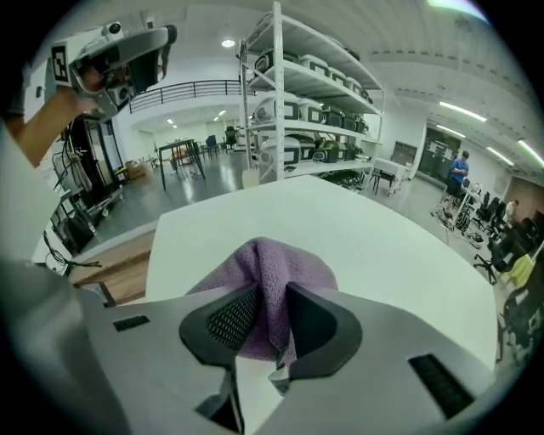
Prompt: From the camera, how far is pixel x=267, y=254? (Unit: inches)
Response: 4.3

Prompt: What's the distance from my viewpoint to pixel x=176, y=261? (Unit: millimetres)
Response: 186

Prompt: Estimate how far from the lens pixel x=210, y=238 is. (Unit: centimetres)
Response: 23.3

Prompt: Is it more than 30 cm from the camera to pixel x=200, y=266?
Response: no

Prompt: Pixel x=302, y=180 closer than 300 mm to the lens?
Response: no

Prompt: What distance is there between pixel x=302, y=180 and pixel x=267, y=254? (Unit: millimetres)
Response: 420

